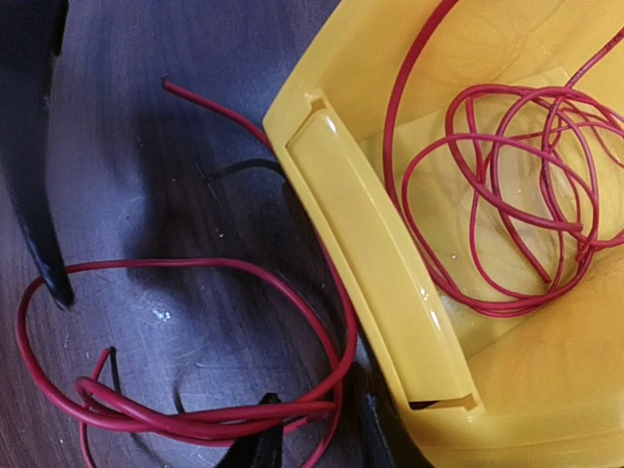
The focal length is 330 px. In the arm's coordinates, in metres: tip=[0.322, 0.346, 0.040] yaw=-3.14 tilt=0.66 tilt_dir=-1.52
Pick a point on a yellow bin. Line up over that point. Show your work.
Yellow bin: pixel (490, 392)
Going straight down, the gripper lands at: (322, 409)
Gap right in the picture: about 0.049 m
Gap up in the picture: about 0.004 m
Picture right, in the arm's axes = (cos(yaw), sin(yaw)) = (cos(-3.14), sin(-3.14)) = (-1.000, -0.002)
Picture up, in the arm's axes = (-sin(yaw), cos(yaw)) = (0.002, -1.000)
Move = gap right * picture right + gap up * picture up = 0.049 * (-1.000, -0.002) + 0.004 * (0.002, -1.000) = (-0.049, -0.004) m
Target = tip + move = (0.322, 0.346) + (-0.049, -0.004) = (0.273, 0.342) m
Length of the move = sqrt((-0.049)^2 + (-0.004)^2) = 0.049 m
Lined up to begin with (within 0.02 m)? 0.049 >= 0.02, so no
